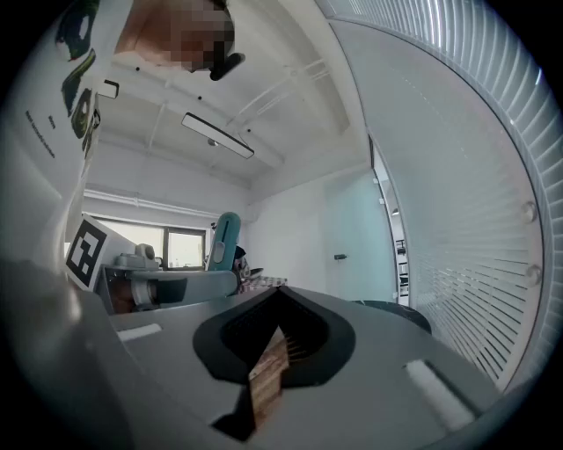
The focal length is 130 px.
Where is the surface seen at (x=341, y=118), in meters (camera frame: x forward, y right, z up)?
(2.224, 1.257, 2.187)

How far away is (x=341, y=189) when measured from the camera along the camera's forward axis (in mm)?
2254

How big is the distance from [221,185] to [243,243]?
1.667 m

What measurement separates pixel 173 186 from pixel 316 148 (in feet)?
10.543

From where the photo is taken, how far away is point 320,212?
8.019 ft

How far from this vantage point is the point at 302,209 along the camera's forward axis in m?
2.700

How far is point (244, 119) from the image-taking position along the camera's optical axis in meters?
1.979

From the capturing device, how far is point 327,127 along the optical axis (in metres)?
2.392

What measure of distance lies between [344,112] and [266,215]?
2.932 m

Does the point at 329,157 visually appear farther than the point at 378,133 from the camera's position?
Yes

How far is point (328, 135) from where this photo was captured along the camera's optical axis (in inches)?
102.94

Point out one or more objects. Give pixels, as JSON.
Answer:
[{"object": "frosted glass door", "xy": [356, 254]}]

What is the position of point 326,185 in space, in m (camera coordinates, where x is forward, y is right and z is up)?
(2.445, 0.869, 0.721)

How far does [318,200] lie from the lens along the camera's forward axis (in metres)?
2.500

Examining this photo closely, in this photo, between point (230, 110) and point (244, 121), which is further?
point (244, 121)

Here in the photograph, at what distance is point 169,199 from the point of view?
2.102 metres

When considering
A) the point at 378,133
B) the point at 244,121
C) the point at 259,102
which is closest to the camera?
the point at 378,133

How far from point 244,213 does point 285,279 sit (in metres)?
2.325
